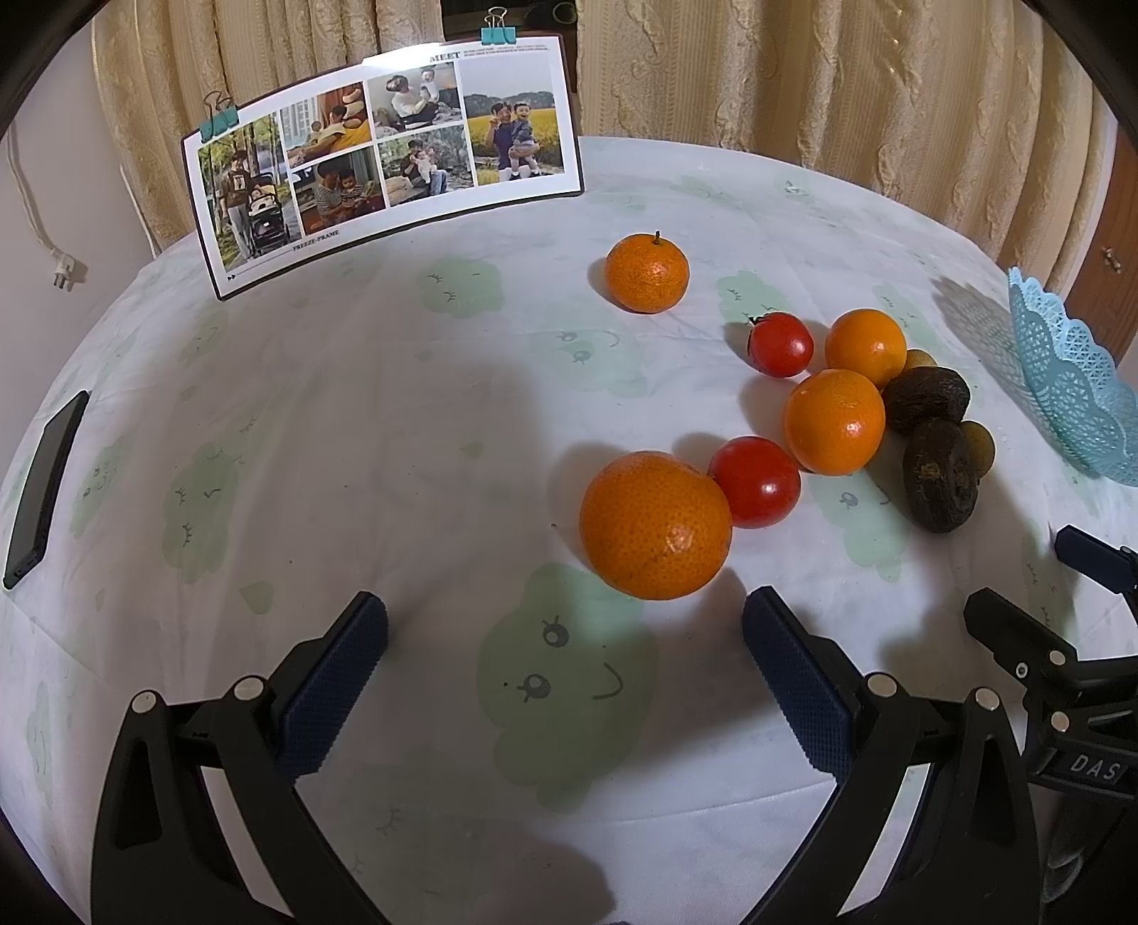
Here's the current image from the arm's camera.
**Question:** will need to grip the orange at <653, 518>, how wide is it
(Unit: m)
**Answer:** 0.037

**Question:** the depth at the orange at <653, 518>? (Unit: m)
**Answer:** 0.093

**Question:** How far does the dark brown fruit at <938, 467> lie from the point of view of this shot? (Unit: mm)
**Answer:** 108

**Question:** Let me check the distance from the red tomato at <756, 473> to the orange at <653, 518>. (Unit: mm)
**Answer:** 40

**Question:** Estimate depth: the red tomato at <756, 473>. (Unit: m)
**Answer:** 0.112

